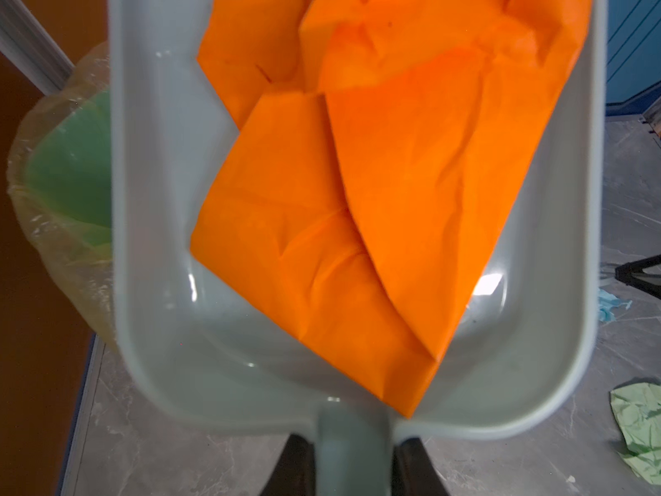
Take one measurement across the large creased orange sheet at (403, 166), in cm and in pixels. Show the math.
Actual size: about 9.3 cm
Edges: (211, 82), (508, 212)
Size in pixels = sqrt((508 - 211)^2 + (212 - 82)^2) = 324 px
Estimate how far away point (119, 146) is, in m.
0.080
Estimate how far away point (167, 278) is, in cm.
9.1
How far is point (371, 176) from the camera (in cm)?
6.9
